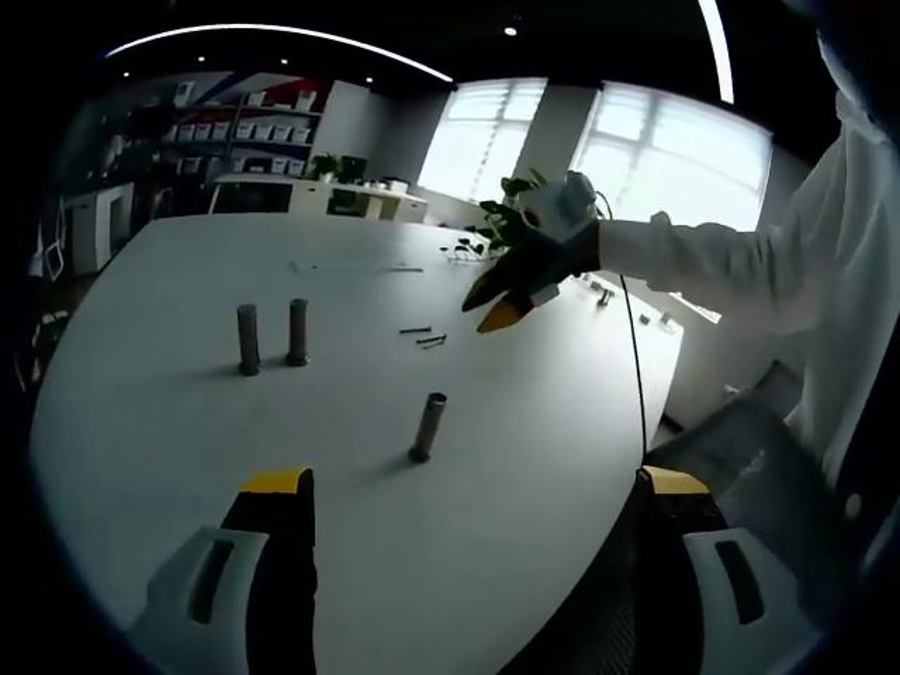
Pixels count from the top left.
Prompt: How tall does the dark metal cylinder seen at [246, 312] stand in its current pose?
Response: roughly 0.06 metres

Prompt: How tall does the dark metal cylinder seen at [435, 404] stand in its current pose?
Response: roughly 0.06 metres

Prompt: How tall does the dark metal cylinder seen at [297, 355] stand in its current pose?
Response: roughly 0.07 metres

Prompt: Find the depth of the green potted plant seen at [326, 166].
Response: roughly 2.60 metres

